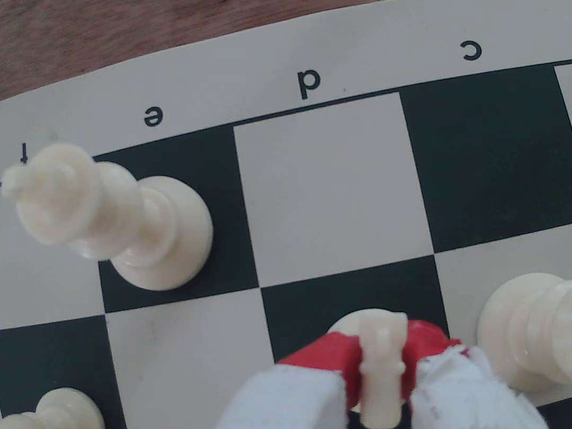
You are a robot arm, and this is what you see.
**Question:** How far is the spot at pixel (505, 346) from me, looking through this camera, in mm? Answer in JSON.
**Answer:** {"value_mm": 118}

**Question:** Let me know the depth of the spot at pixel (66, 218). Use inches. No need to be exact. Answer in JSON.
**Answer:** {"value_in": 4}

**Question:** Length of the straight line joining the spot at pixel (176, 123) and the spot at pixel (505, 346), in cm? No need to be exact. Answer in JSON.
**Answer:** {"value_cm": 9}

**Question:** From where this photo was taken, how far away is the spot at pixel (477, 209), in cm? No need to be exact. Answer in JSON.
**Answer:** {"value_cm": 13}

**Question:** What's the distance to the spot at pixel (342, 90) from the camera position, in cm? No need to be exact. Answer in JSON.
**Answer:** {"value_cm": 14}

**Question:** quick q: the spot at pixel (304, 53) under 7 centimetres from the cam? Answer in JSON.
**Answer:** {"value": false}

